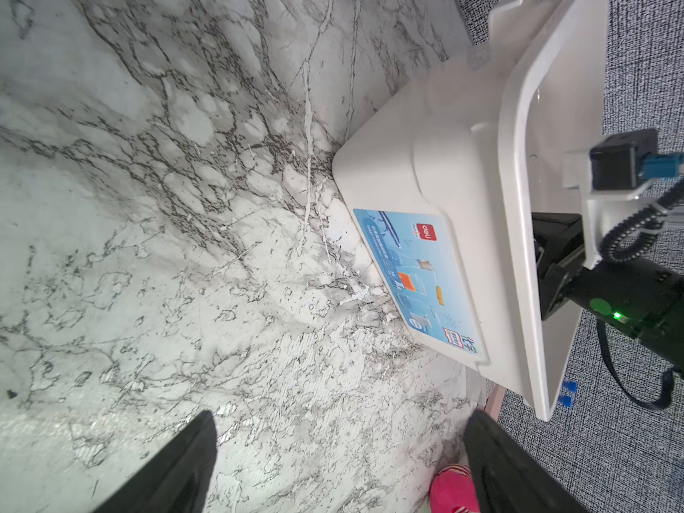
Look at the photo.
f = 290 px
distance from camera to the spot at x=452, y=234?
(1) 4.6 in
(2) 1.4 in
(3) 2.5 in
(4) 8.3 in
4

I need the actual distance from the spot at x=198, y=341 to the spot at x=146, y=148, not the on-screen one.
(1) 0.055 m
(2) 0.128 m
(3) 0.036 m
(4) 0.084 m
2

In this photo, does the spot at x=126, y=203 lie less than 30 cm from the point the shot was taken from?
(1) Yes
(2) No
1

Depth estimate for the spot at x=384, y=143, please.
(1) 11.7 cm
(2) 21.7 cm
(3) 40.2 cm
2

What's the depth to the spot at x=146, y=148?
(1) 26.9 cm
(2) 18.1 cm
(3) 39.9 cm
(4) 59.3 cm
2

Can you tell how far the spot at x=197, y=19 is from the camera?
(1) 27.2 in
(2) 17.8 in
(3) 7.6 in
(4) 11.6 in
3

